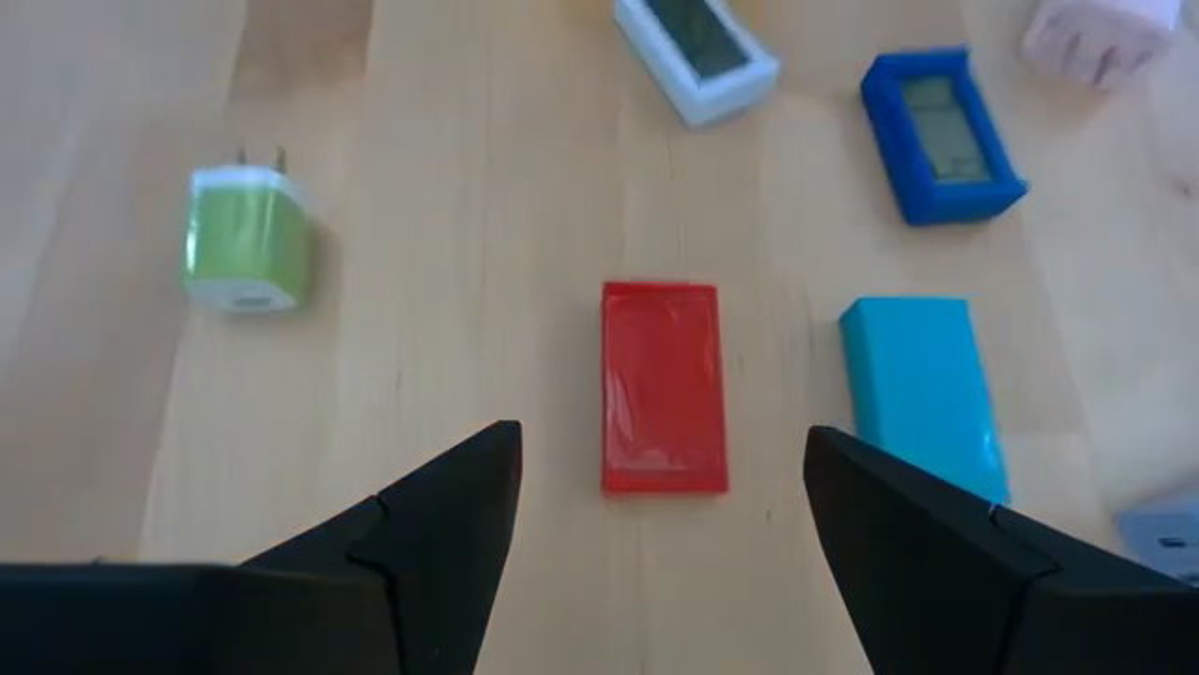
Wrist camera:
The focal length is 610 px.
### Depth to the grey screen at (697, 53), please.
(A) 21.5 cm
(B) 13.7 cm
(A)

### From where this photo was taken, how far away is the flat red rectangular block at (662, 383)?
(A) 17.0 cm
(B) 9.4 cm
(A)

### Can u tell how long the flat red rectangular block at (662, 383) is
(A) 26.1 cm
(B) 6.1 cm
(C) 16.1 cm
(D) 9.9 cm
(B)

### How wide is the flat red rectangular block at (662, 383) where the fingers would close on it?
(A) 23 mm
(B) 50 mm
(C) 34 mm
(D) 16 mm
(C)

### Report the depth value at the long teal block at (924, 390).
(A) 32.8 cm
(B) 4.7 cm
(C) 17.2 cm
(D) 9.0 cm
(C)

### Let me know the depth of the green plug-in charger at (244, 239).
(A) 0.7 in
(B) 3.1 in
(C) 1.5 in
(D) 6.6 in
(D)

